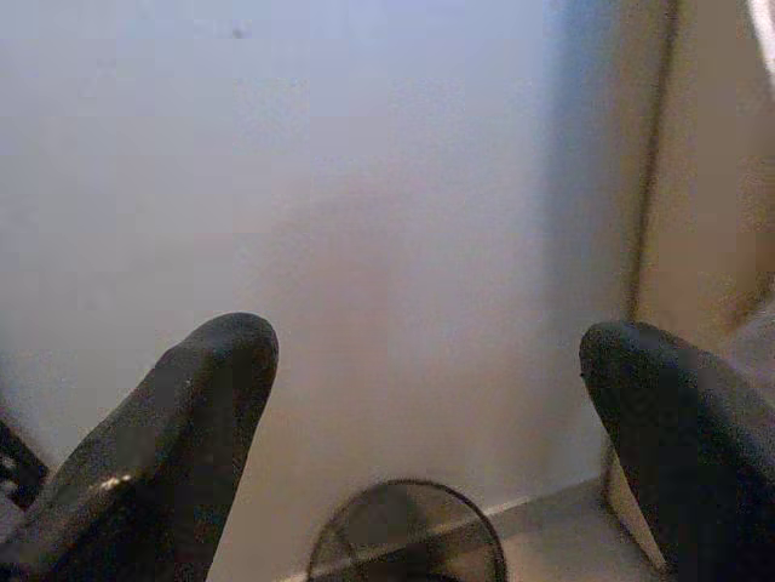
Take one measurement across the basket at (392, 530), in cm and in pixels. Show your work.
True span: about 26.6 cm
Edges: (321, 530), (494, 530)
Span in the image = 494 - 321 = 173 px
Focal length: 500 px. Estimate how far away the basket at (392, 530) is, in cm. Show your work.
Depth = focal length * true span / span in the image = 500 * 26.6 / 173 = 76.9 cm
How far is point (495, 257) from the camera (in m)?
0.527
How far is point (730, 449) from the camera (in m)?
0.062
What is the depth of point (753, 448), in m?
0.060
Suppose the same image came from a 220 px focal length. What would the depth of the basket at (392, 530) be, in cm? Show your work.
Depth = focal length * true span / span in the image = 220 * 26.6 / 173 = 33.8 cm
